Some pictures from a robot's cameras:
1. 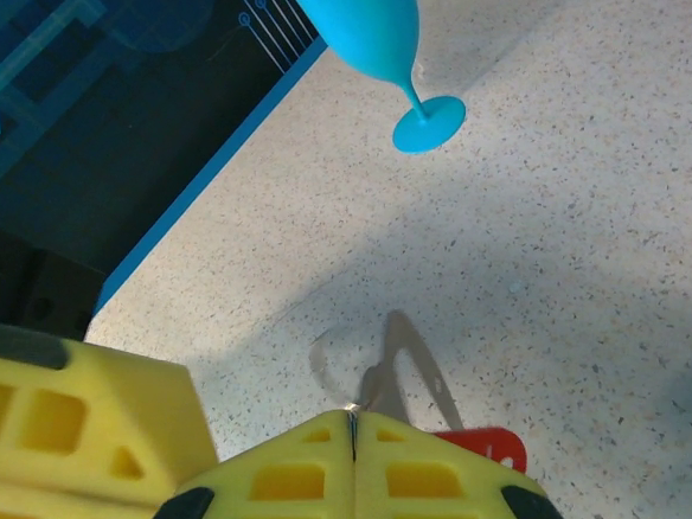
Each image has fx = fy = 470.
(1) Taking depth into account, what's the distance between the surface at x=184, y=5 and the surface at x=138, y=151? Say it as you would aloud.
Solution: twenty centimetres
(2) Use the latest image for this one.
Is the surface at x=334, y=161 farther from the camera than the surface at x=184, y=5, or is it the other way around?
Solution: the surface at x=184, y=5
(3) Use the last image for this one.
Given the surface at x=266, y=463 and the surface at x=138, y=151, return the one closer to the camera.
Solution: the surface at x=266, y=463
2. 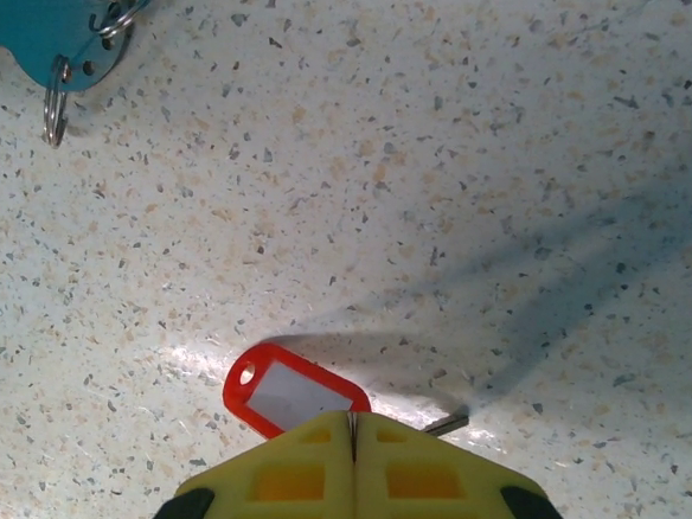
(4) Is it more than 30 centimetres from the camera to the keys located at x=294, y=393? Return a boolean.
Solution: false
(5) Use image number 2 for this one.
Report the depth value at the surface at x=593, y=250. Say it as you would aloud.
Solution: eleven centimetres
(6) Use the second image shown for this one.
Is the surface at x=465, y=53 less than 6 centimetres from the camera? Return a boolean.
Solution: false
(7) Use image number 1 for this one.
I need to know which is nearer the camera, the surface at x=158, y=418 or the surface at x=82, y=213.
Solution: the surface at x=158, y=418
